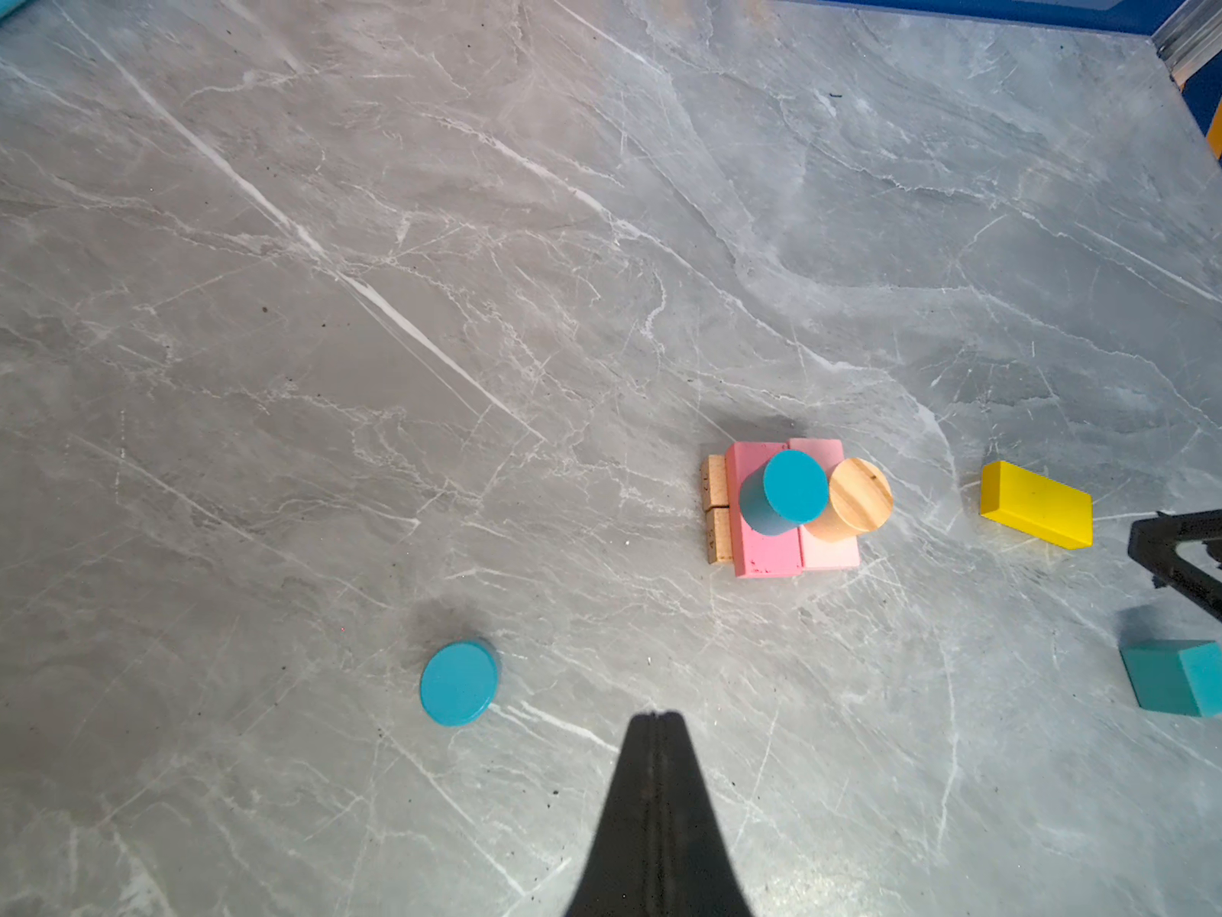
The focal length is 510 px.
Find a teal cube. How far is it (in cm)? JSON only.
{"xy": [1182, 682], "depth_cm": 26.4}
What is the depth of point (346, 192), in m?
0.28
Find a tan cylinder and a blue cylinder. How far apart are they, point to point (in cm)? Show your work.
Tan cylinder: pixel (861, 501), depth ≈ 22.1 cm
Blue cylinder: pixel (785, 491), depth ≈ 21.5 cm
Offset in the image plane ≈ 3.5 cm
Depth offset = 22.1 − 21.5 = 0.6 cm
Total distance = √(offset in the image plane² + depth offset²) = √(3.5² + 0.6²) = 3.6 cm
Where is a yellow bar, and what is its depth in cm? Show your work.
Location: (1035, 504)
Edge pixels: (982, 484), (1092, 526)
Size in the image = √((1092 − 982)² + (526 − 484)²) = 118 px
Actual size ≈ 6.5 cm
Distance from the camera = focal length × actual size ÷ size in the image = 510 × 6.5 ÷ 118 = 28.1 cm
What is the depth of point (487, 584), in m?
0.24
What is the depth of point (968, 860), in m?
0.24
